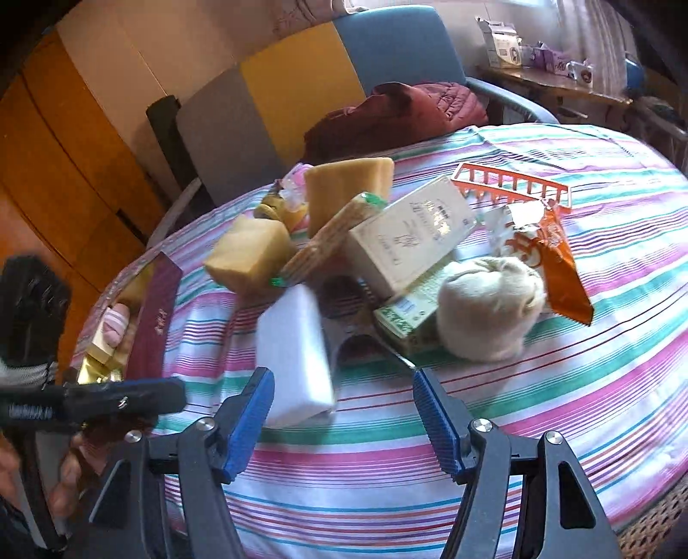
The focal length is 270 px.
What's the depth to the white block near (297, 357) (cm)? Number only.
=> 17.5
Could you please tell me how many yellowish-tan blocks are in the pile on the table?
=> Two blocks
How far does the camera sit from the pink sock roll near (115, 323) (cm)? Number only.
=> 35.8
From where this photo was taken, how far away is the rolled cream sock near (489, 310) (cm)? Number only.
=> 12.8
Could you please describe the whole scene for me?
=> A table covered with a striped cloth holds a pile of assorted items, including boxes, yellowish-tan blocks, a cream rolled fabric bundle, a pair of scissors and a shiny orange packet. A black gripper with blue pads reaches in from the bottom, and an open box sits on the left. Behind the table is a chair with a grey, yellow and blue back and a dark red garment on it, with another small table further back.
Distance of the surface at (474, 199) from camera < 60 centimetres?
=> yes
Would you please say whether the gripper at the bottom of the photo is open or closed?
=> The gripper is open, with a wide gap between its two fingers.
